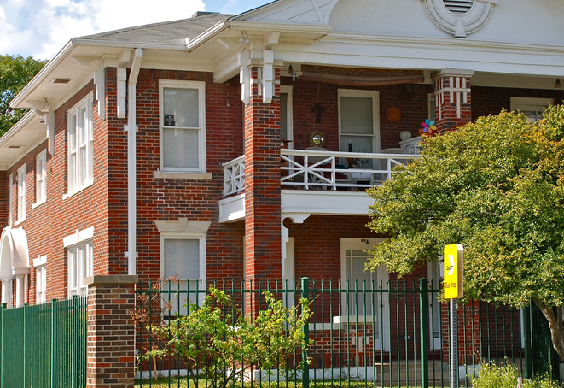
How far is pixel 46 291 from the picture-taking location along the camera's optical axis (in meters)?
26.5

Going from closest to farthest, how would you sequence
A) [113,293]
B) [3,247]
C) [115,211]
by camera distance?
[113,293] < [115,211] < [3,247]

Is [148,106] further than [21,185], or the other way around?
[21,185]

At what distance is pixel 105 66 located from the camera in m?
20.3

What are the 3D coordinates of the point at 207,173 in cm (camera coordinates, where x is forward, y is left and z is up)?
(2082, 154, 43)

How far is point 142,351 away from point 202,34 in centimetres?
739

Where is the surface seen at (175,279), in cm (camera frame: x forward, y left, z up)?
(2057, 219, -174)

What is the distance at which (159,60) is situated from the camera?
812 inches

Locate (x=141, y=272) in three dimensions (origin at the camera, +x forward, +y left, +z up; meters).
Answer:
(20.25, 2.84, -1.58)

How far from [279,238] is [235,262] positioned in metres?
1.98

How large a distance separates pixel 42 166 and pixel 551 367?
54.3 ft

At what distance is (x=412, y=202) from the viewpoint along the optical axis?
15.4 m

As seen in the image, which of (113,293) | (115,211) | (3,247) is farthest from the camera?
(3,247)

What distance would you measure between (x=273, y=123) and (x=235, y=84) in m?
2.37

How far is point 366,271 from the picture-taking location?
21.9 meters

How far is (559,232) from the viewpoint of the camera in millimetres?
13653

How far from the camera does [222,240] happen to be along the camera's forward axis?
2086 centimetres

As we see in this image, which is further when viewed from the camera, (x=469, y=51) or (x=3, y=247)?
(x=3, y=247)

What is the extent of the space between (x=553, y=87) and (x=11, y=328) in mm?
13059

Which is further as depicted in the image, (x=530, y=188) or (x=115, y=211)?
(x=115, y=211)

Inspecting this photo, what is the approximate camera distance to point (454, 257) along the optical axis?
9.61 metres

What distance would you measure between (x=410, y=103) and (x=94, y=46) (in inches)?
292

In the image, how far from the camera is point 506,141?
14356 millimetres
